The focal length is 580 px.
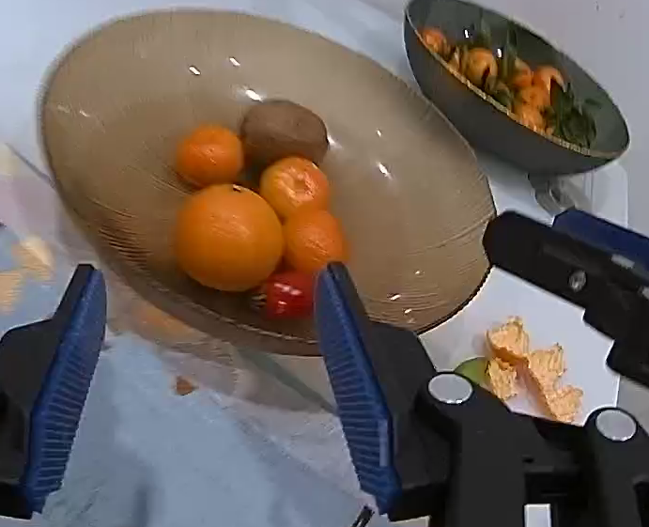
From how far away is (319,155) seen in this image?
1.237ft

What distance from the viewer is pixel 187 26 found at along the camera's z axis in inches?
14.38

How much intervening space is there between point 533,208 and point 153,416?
0.393 m

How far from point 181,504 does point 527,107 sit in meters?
0.489

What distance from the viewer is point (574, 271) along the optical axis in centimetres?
15.5

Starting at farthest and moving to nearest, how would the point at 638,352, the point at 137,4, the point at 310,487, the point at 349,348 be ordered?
1. the point at 137,4
2. the point at 310,487
3. the point at 638,352
4. the point at 349,348

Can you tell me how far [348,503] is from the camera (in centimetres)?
25.3

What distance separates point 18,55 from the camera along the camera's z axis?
0.372 metres

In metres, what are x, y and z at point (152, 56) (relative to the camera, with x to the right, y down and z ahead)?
(-0.111, -0.135, 0.351)

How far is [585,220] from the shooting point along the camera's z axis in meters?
0.221

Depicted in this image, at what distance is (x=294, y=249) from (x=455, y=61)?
31.3 cm

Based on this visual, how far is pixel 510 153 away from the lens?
0.484 meters

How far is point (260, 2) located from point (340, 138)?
0.267 m

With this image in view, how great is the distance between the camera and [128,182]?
0.328 metres

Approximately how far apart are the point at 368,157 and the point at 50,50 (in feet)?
0.852

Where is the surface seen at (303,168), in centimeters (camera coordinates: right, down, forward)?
(-1.2, -5.8, 35.1)

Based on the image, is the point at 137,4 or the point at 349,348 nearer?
the point at 349,348

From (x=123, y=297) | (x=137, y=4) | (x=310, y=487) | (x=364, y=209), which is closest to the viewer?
(x=310, y=487)

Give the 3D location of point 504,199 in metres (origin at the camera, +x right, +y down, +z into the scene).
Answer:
(0.162, -0.050, 0.500)

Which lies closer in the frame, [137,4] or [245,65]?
[245,65]

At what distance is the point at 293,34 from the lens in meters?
0.404

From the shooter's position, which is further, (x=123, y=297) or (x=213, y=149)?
(x=213, y=149)

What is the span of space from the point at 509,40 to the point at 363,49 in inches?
6.48
